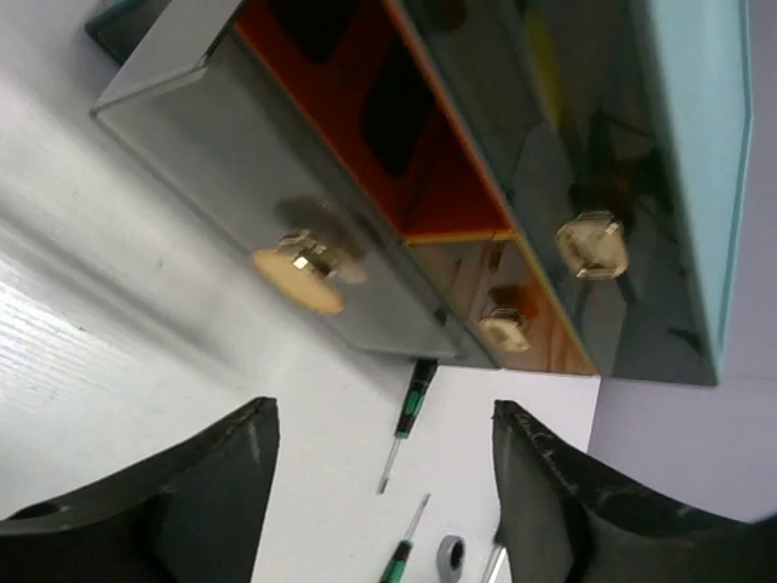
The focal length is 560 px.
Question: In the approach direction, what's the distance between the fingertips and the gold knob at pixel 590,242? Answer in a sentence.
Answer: Ignoring sideways offset, the gold knob at pixel 590,242 is ahead of the fingertips along the gripper's pointing direction by 11.0 cm.

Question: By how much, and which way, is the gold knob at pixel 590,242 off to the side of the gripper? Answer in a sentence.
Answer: The lateral offset of the gold knob at pixel 590,242 from the gripper fingertips is 8.6 cm right.

